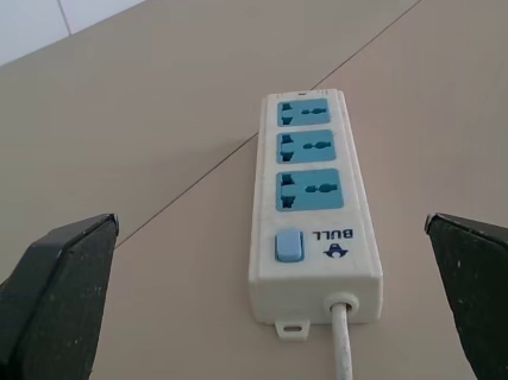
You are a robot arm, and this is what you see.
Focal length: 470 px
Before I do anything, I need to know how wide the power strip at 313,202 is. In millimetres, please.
About 53 millimetres, judging by the image.

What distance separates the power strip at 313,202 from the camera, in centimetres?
Somewhere near 22.6 centimetres.

